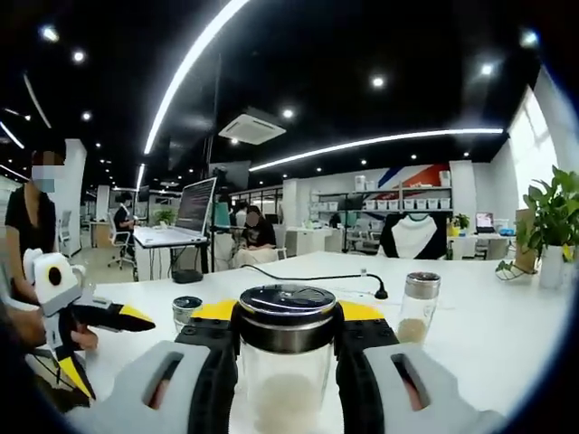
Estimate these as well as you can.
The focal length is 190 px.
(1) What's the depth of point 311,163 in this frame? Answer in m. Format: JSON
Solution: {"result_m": 5.48}
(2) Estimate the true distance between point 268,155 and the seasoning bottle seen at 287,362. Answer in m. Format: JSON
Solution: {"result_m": 5.30}
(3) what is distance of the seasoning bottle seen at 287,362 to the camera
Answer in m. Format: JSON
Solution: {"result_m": 0.08}
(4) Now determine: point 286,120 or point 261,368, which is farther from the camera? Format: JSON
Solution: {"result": "point 286,120"}
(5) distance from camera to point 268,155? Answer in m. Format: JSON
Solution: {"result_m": 5.05}
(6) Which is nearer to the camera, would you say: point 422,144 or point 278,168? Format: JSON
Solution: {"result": "point 422,144"}
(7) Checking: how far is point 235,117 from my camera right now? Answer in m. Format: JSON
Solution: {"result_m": 2.64}
